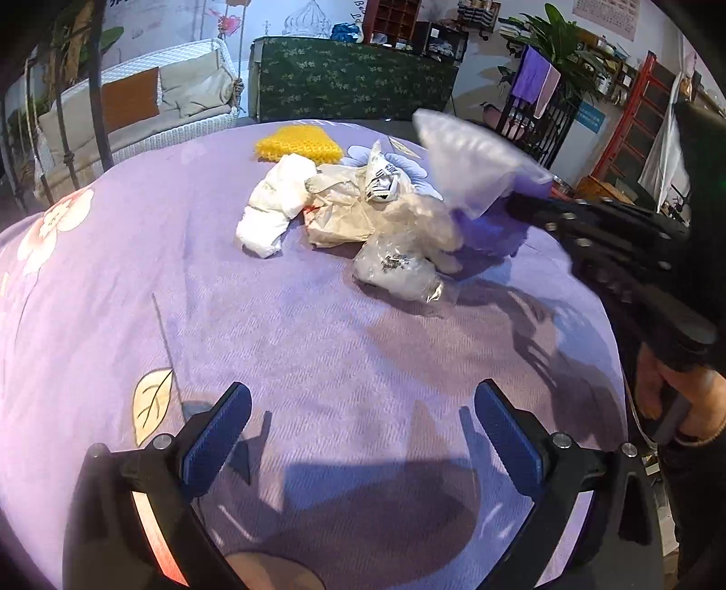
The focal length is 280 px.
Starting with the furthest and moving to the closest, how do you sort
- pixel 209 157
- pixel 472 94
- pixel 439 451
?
pixel 472 94
pixel 209 157
pixel 439 451

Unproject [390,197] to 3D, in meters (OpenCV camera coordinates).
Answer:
(0.025, -0.106, 0.258)

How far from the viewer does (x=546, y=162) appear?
1.80 m

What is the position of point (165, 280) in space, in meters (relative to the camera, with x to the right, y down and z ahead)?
(-0.155, -0.019, 0.175)

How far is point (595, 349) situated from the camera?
19.5 centimetres

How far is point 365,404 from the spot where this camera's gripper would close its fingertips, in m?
0.02

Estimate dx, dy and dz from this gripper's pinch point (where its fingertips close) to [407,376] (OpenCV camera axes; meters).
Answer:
(0.025, 0.006, 0.027)

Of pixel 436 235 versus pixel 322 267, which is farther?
pixel 322 267

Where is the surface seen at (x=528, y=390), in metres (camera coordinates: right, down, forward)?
(0.109, 0.057, 0.157)

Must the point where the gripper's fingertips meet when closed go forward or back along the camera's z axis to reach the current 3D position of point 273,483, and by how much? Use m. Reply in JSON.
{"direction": "back", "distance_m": 0.021}

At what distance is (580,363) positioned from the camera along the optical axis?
180 mm

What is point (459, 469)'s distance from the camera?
122 mm

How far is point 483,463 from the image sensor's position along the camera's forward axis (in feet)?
0.41

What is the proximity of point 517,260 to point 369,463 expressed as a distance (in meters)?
0.23

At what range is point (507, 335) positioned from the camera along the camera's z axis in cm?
18.5

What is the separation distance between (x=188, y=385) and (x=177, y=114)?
1.48 m

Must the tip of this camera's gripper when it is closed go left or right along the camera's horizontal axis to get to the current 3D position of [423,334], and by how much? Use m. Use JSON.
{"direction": "right", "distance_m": 0.038}

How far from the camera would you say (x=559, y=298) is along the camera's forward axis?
0.738ft

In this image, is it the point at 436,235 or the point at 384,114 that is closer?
the point at 436,235

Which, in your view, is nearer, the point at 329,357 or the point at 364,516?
the point at 364,516

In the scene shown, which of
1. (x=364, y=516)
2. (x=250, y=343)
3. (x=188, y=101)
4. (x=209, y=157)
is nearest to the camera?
(x=364, y=516)

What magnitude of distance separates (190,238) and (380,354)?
18.8 centimetres

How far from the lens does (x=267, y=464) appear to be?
116 mm

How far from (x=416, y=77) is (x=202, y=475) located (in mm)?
2934

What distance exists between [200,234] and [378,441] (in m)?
0.21

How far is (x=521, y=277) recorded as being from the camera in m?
0.23

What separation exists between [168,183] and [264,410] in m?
0.28
